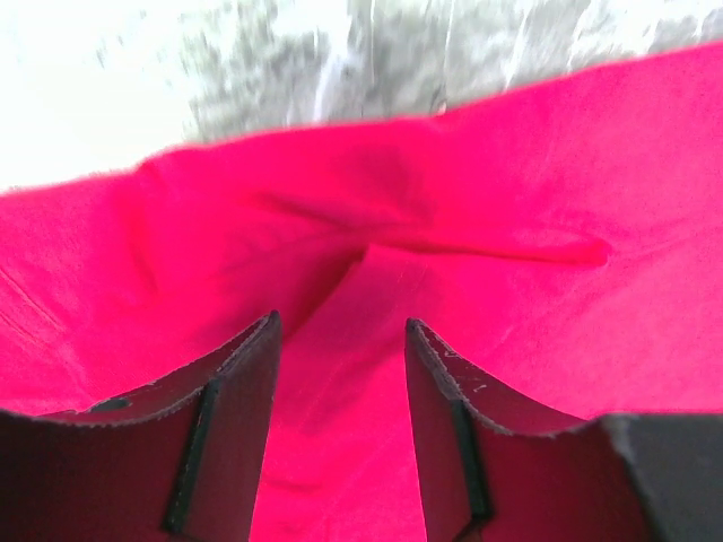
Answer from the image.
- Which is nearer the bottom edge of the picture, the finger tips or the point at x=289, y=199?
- The finger tips are nearer the bottom of the picture than the point at x=289, y=199.
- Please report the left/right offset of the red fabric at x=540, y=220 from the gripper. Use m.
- Close to 0.079 m right.
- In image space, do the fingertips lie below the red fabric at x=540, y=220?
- Yes.
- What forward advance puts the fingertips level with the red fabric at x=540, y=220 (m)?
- 0.051 m or so.
